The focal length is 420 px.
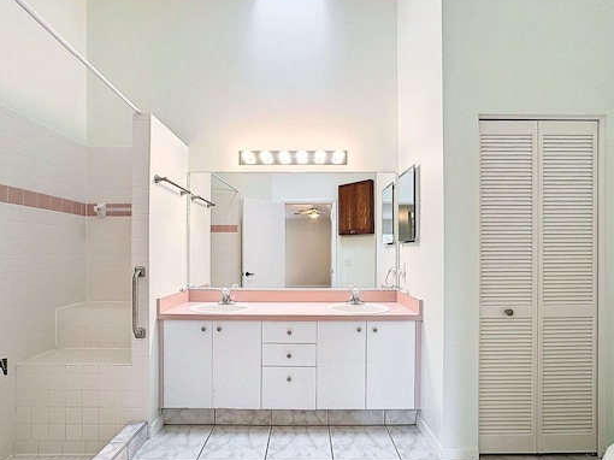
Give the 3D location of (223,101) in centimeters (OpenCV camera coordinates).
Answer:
(-66, -101, 339)

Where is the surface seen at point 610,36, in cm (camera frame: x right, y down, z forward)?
(166, -105, 238)

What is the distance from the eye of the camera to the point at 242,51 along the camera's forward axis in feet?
11.1

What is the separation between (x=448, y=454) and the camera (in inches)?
88.8

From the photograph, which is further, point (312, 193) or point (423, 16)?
point (312, 193)

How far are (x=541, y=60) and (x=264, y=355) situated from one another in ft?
7.77

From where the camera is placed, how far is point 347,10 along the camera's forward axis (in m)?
3.42

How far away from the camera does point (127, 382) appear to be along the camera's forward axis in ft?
8.15

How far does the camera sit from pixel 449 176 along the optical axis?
2315 mm

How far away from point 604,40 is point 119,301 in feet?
11.7

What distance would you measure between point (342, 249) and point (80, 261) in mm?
1996

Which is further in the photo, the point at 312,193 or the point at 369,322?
the point at 312,193

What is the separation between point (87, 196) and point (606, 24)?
3573 millimetres

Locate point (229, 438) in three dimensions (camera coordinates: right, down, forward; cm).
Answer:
(-48, 130, 255)

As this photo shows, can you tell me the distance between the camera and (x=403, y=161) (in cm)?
320

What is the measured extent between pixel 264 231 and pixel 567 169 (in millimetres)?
2022

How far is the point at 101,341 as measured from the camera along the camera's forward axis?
116 inches

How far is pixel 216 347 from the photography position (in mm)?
2710

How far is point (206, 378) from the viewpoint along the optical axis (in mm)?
2698

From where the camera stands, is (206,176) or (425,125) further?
(206,176)

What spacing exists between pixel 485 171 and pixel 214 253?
201cm
